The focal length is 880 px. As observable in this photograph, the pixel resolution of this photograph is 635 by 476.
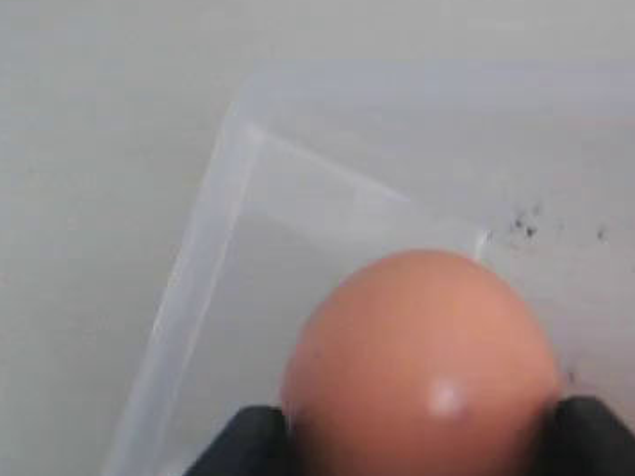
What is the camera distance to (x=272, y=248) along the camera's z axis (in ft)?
0.75

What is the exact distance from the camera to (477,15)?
196mm

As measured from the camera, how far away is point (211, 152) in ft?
0.87

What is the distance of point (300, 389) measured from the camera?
0.390ft

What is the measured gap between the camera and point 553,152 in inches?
6.63

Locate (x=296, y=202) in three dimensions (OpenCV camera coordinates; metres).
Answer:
(-0.005, -0.009, 0.227)

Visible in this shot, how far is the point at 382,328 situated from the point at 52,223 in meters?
0.24

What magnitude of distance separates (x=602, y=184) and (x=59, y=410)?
0.20 metres

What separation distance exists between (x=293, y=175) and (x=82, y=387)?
103 millimetres

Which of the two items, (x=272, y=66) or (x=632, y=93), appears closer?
(x=632, y=93)

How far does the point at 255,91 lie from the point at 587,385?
14.3 cm

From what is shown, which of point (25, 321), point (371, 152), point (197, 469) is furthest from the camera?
point (25, 321)

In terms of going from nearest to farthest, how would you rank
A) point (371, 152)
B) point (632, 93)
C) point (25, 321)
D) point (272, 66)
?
point (632, 93), point (371, 152), point (272, 66), point (25, 321)

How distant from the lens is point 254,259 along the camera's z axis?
0.766 feet

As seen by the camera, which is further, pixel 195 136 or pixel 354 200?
pixel 195 136

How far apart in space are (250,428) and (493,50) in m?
0.11

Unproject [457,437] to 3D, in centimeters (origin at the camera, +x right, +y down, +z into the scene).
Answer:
(1.7, 2.4, 10.7)

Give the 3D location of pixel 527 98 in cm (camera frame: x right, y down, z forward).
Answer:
(4.3, -2.9, 17.7)

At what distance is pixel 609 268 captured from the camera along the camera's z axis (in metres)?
0.15

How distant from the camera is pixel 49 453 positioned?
0.28m

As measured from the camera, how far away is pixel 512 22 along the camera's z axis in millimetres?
186
